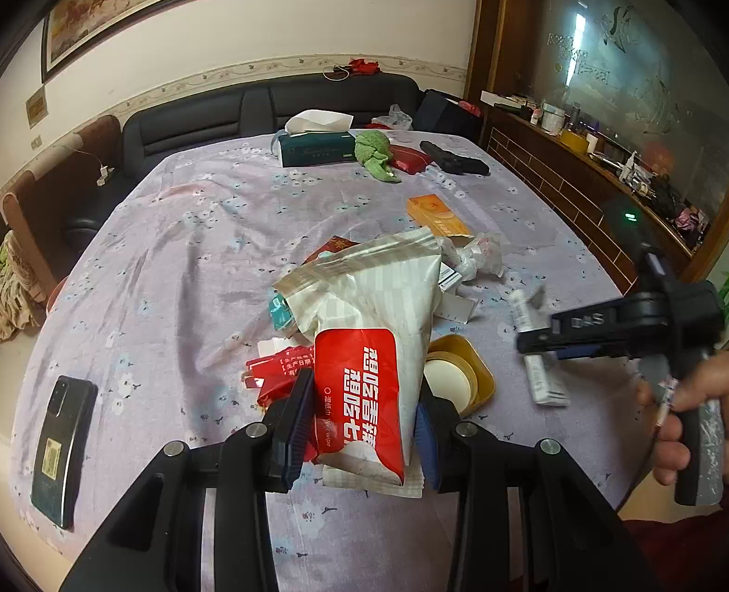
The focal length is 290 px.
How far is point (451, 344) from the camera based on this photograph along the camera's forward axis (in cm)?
22.7

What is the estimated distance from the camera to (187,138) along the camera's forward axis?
115.2 centimetres

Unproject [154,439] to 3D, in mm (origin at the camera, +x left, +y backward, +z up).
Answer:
(171, -162, -116)

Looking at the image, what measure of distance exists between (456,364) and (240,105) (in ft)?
5.187

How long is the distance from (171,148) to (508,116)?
1701 mm

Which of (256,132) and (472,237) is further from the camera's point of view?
(256,132)

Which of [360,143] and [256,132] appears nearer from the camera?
[360,143]

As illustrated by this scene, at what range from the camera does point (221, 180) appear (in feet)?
1.475

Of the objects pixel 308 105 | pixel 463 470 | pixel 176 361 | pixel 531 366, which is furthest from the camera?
pixel 308 105

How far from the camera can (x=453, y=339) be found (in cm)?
22.4

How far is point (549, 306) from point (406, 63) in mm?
1738

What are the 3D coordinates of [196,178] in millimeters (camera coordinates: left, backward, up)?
(334, -462, 236)

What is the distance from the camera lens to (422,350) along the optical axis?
0.321 ft

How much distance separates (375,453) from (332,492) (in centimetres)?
10.3

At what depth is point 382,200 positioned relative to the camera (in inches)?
15.86

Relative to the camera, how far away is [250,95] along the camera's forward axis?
3.722 feet

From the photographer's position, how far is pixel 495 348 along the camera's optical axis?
25.1 centimetres

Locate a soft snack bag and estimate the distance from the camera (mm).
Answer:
(370, 346), 102 mm
